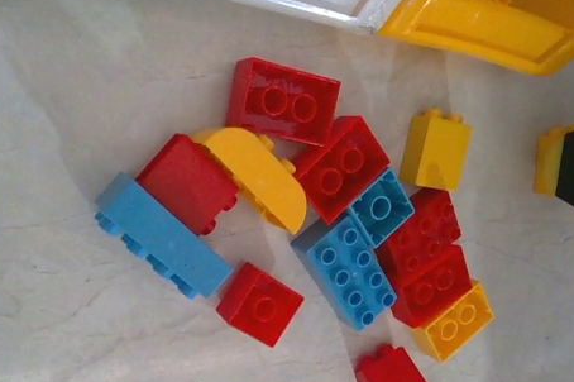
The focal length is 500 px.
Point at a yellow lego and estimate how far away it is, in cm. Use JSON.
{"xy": [438, 143], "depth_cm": 27.8}
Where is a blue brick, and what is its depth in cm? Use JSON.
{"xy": [132, 215], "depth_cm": 21.0}
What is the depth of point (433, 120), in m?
0.273
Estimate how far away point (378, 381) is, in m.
0.303
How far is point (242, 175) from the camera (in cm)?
22.3
